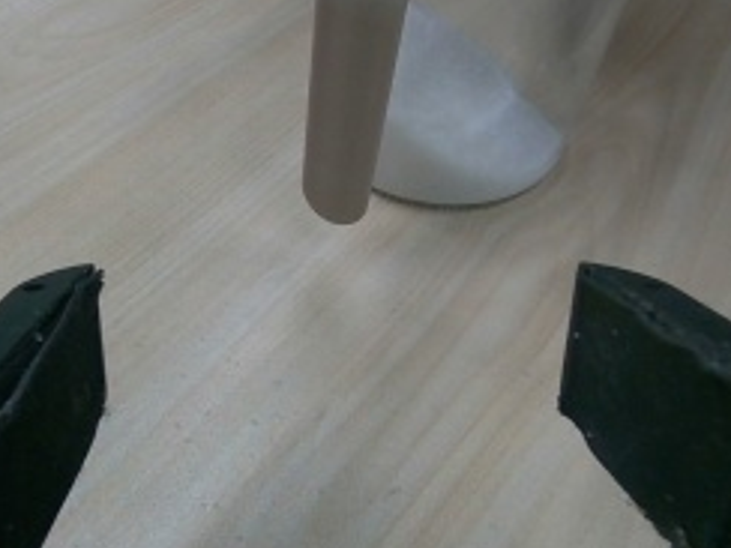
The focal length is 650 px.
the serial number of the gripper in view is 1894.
(1) Give the depth of the spot at (x=504, y=76) relative to the camera. Answer in centimetres. Just the number.
Solution: 17.0
(2) What depth would a depth sensor at the camera report for the spot at (x=355, y=76)? Answer in centimetres. Just the number.
Solution: 13.0
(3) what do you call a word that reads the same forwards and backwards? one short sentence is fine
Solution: it's called a palindrome.
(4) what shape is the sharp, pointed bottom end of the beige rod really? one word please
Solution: rounded
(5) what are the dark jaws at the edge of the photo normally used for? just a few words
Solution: gripping and holding things
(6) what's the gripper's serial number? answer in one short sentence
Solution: the gripper's serial number is 1894.
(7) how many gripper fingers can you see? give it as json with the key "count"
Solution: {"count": 2}
(8) depth of the spot at pixel (x=648, y=399)
Answer in centimetres. Just the number.
Solution: 8.2
